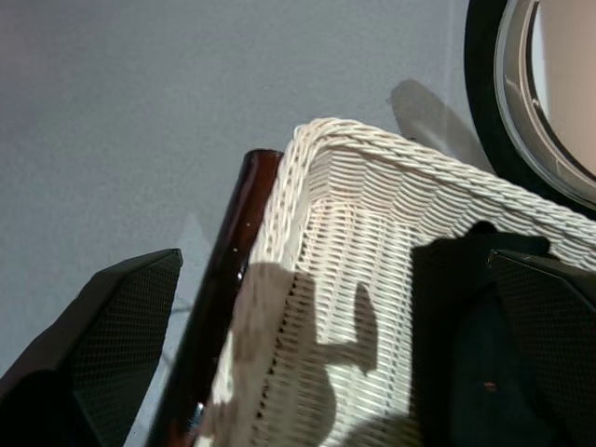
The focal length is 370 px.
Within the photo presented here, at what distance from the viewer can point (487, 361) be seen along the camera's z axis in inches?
7.48

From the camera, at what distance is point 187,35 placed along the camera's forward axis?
762 mm

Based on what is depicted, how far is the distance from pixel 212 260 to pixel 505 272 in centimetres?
19.3

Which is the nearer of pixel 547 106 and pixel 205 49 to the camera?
pixel 547 106

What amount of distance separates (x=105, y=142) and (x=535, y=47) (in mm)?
656

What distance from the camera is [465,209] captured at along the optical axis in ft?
0.832

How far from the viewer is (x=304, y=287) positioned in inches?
9.84

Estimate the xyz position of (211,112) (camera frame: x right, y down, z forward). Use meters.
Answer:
(-0.165, -0.220, 0.703)

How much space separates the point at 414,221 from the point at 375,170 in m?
0.057

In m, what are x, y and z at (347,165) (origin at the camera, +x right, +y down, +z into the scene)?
(0.034, -0.041, 0.245)

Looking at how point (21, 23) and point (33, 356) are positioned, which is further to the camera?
point (21, 23)

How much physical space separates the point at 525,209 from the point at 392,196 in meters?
0.087

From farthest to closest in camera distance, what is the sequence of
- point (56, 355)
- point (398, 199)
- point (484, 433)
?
1. point (398, 199)
2. point (484, 433)
3. point (56, 355)

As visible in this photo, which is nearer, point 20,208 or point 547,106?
point 547,106

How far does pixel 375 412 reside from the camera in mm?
237

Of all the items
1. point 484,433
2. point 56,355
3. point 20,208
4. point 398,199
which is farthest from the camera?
point 20,208

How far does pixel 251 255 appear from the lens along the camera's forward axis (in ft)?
0.637

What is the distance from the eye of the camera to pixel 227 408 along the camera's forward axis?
16.6cm

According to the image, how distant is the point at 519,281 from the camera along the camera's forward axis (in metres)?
0.088

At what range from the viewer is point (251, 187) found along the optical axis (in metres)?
0.263

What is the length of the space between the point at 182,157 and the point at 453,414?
601 mm

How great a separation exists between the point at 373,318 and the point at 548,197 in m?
0.220

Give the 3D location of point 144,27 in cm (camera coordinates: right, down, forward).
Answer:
(-32.0, -41.9, 75.9)
